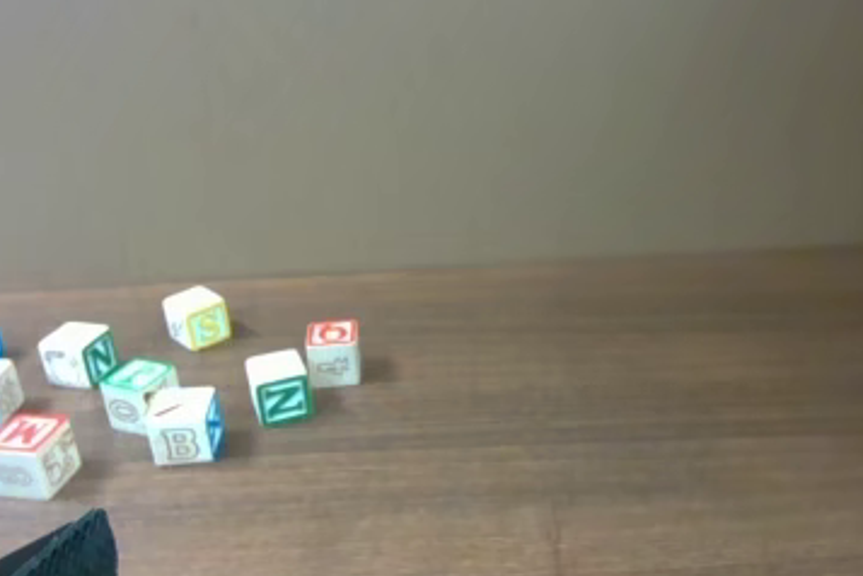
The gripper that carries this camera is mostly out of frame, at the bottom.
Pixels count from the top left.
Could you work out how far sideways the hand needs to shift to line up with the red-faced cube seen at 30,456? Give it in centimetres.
22.8 centimetres to the left to line up with the red-faced cube seen at 30,456.
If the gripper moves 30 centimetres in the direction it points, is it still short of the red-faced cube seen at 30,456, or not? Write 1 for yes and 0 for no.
0
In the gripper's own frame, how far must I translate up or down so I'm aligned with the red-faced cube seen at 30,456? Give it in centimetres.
The gripper's vertical error to the red-faced cube seen at 30,456, expressed in its own frame, is 16.7 centimetres down.
